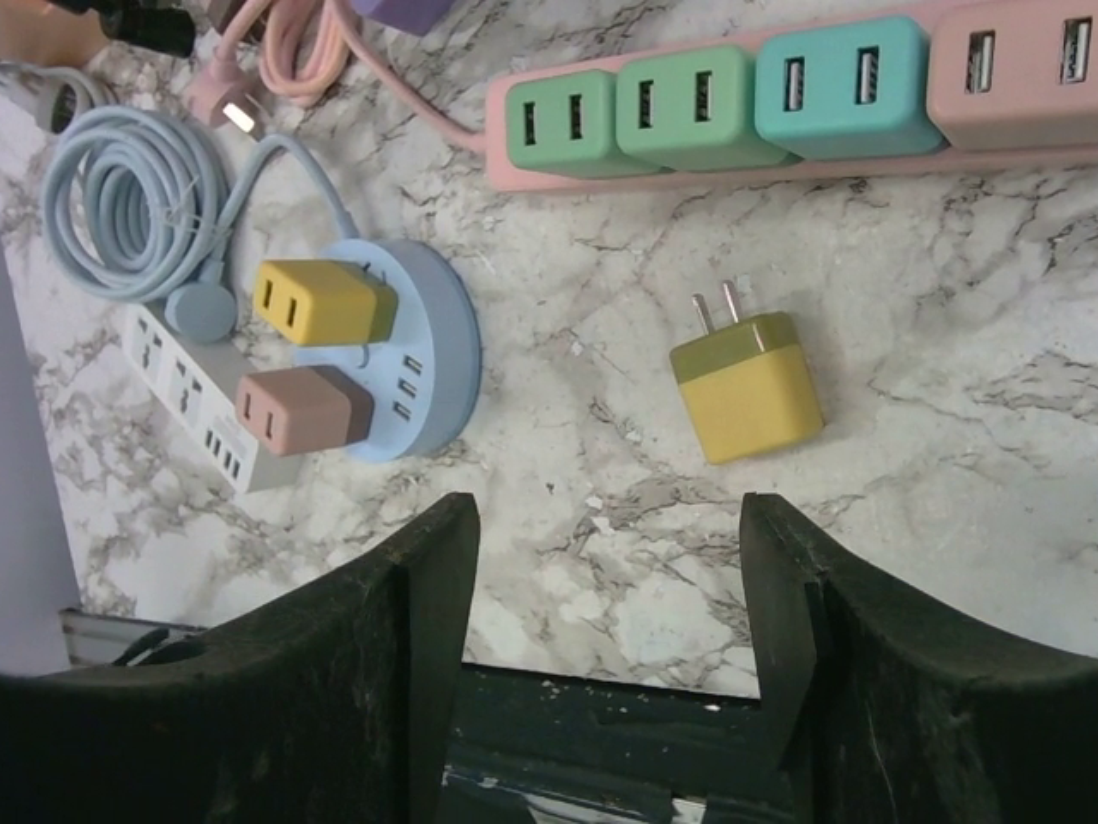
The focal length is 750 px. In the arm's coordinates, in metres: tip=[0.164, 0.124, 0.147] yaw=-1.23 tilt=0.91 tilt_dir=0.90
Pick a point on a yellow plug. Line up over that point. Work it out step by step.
Yellow plug: at (748, 387)
Spot straight below the gripper: (842, 421)
Offset right in the image ~ -0.023 m
Offset up in the image ~ 0.012 m
Image right, in the arm's axes = (cos(yaw), sin(yaw)) = (cos(-1.23), sin(-1.23)) = (0.334, -0.942)
Image up, in the arm's axes = (-sin(yaw), cos(yaw)) = (0.942, 0.334)
Move = offset right * image right + offset up * image up = -0.023 * (0.334, -0.942) + 0.012 * (0.942, 0.334) = (0.004, 0.026) m
Target = tip + move = (0.164, 0.124) + (0.004, 0.026) = (0.168, 0.150) m
Distance to move = sqrt(0.004**2 + 0.026**2) = 0.026 m
Lined up before moving (within 0.02 m)? 0.026 >= 0.02, so no
